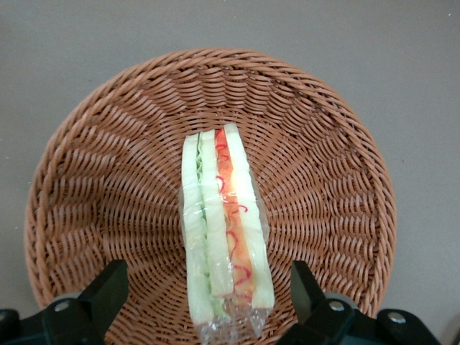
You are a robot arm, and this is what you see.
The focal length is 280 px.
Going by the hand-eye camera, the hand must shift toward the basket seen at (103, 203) up.
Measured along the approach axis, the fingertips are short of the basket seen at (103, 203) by 9.6 centimeters.
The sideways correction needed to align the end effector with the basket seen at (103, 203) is 10.6 centimeters to the left.
